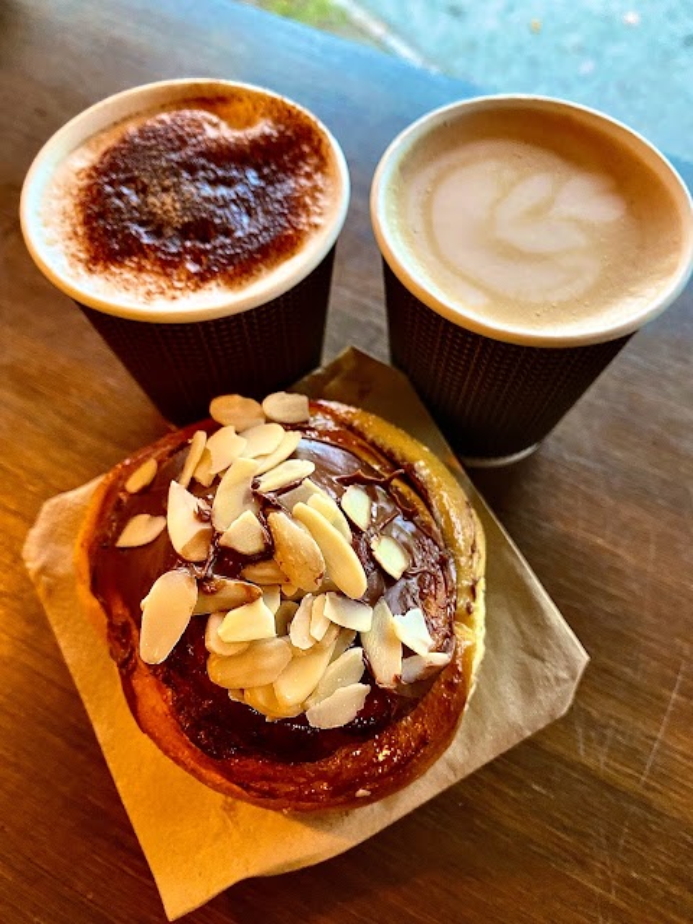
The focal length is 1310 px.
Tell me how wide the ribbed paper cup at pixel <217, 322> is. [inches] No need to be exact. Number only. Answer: 3
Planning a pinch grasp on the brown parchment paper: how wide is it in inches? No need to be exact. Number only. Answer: 5
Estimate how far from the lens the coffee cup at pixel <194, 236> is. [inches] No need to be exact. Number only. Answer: 14
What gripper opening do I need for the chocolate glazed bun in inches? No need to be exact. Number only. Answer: 4
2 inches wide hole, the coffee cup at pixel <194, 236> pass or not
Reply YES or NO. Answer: NO
